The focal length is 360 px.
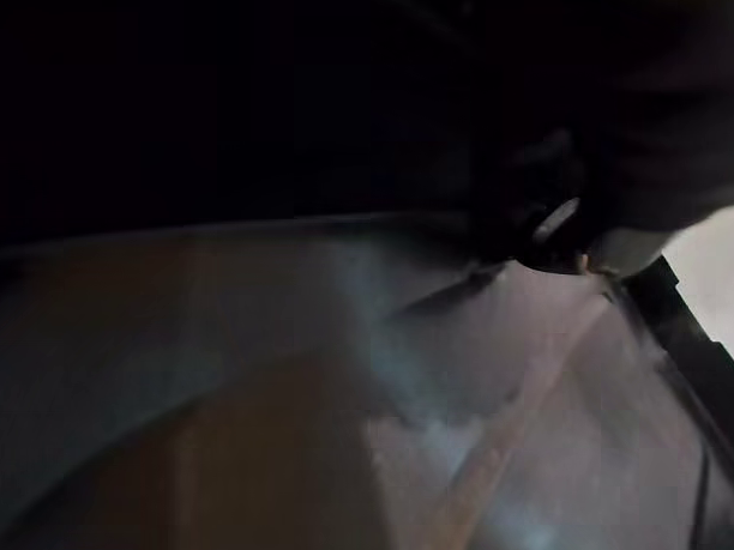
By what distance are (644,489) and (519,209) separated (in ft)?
0.265

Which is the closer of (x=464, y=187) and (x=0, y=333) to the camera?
(x=0, y=333)

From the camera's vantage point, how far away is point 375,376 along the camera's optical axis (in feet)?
0.187

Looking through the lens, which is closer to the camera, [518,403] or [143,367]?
[143,367]

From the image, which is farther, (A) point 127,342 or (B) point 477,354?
(B) point 477,354

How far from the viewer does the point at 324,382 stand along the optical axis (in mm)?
52

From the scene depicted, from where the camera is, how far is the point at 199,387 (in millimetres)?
43

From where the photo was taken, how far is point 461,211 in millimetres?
73

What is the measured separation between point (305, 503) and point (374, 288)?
3.3cm

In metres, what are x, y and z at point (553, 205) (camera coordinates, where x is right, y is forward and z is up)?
(0.032, 0.061, 0.012)

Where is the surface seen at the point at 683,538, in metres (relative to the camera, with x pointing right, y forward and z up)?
(0.081, 0.086, -0.067)

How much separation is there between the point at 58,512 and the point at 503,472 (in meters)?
0.065

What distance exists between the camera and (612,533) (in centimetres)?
7.3

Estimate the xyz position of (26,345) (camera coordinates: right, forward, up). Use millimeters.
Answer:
(-33, 37, -7)

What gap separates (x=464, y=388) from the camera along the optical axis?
0.227 feet

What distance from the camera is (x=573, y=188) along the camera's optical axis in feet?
0.182

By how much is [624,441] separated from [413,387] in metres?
0.070

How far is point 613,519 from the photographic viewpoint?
0.076 meters

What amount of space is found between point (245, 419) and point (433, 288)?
0.139 feet

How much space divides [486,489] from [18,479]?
0.206 ft

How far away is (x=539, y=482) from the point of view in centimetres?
6.9
